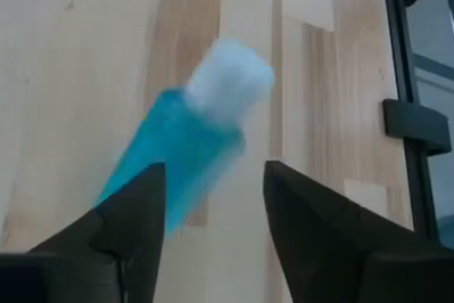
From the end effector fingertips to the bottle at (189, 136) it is 1.5 centimeters.
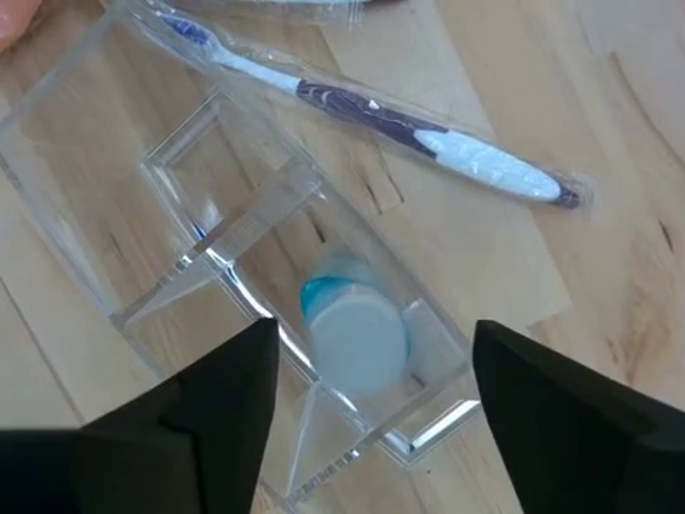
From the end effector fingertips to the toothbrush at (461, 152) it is 10.0 centimeters.
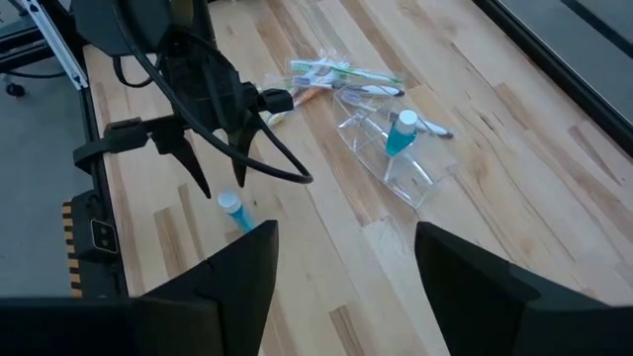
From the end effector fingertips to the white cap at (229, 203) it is 28.7 centimeters.
